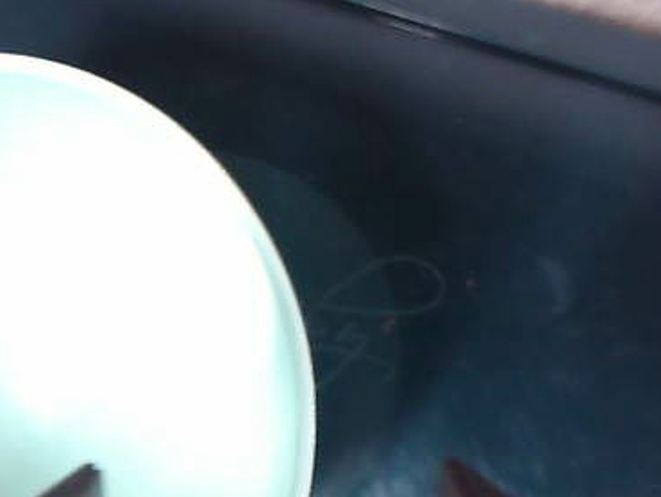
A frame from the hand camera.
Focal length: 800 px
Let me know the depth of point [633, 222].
approx. 168 millimeters
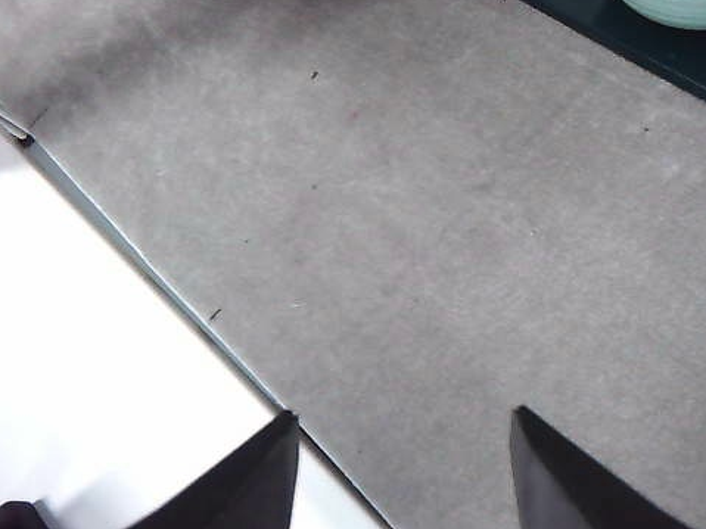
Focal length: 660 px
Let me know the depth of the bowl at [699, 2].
approx. 280 millimeters
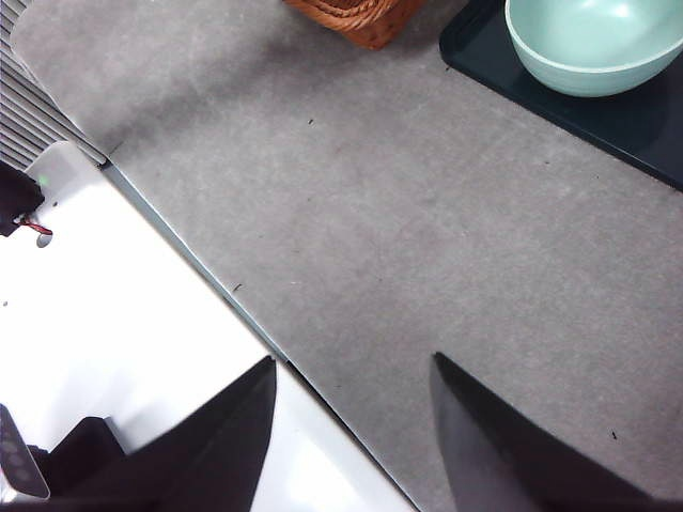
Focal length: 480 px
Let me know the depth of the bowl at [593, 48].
approx. 356 millimeters
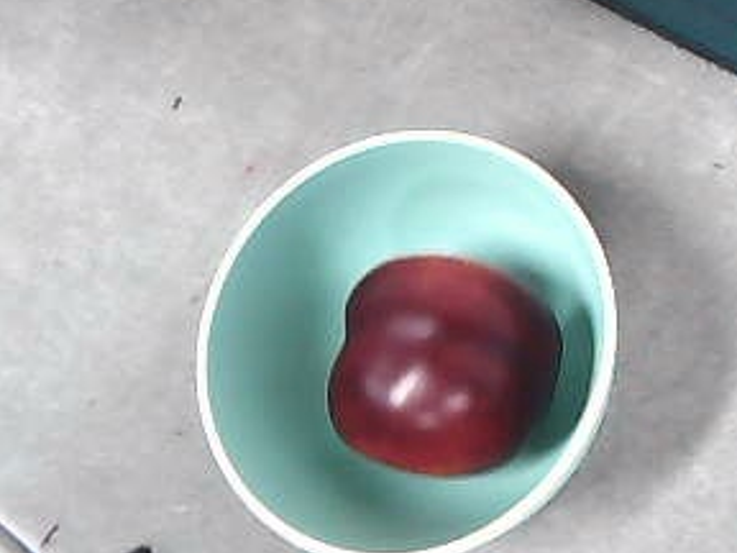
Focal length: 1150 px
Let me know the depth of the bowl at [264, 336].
approx. 354 millimeters
